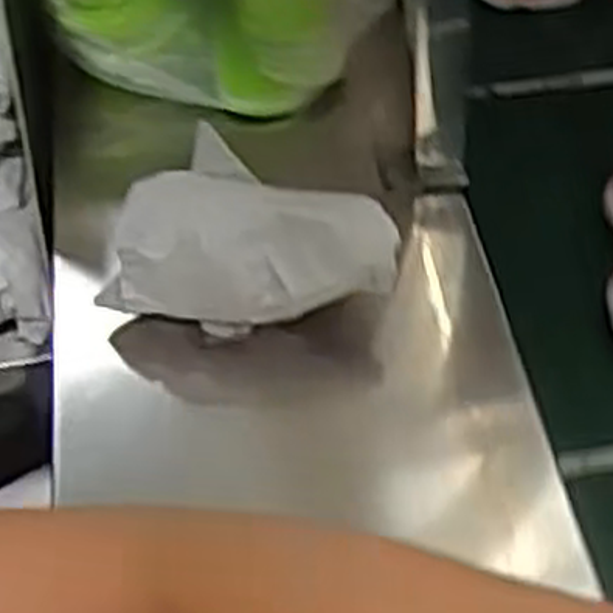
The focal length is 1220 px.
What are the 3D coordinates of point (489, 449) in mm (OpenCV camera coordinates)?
(140, 109, 927)

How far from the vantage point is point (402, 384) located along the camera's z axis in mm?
914

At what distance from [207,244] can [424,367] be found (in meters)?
0.319

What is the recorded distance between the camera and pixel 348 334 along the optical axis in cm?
66.2

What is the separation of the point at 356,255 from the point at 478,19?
1.273ft

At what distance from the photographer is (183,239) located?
0.621 meters

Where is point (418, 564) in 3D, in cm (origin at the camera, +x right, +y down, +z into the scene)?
(3.6, 8.2, 39.2)

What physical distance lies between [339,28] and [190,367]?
23.4 centimetres

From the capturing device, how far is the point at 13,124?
72.3 centimetres

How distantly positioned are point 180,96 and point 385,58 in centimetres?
14.3

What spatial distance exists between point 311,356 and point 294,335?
0.019 meters

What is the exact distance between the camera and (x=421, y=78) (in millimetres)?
812

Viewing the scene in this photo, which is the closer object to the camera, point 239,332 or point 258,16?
point 239,332

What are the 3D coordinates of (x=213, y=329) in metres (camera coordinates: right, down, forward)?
(-0.048, 0.012, 0.643)

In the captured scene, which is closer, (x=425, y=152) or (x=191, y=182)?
(x=191, y=182)

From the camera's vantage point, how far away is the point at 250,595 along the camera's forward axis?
373 millimetres

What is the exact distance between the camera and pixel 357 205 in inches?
24.14

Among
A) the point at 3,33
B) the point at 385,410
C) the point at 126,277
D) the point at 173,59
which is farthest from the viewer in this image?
the point at 385,410

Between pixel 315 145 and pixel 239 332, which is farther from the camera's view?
pixel 315 145

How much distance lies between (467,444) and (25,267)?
380 millimetres

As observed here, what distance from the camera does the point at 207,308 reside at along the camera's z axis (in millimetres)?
626

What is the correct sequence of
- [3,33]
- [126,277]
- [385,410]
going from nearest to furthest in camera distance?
[126,277] < [3,33] < [385,410]

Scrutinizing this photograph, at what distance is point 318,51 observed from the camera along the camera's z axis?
76.6 cm
